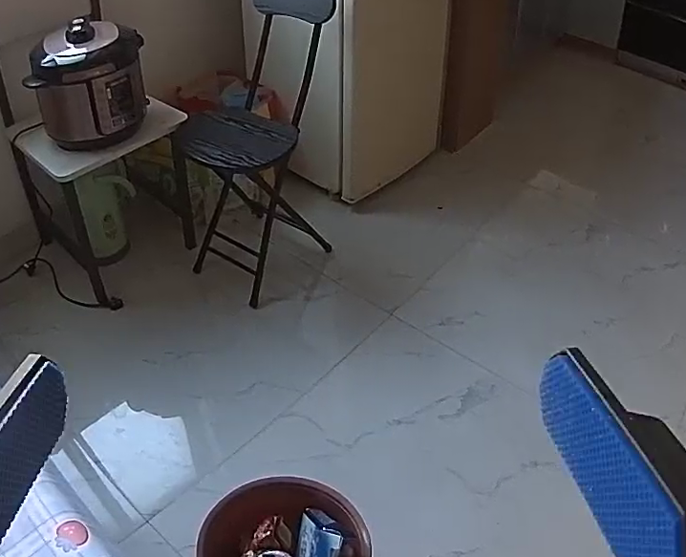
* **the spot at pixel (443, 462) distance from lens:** 1.2 m
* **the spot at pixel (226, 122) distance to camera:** 1.4 m
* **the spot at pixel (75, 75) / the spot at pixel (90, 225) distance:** 0.5 m
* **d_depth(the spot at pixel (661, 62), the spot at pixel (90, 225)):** 1.1 m
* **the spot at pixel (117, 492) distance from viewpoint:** 1.1 m
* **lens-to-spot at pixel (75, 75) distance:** 1.1 m
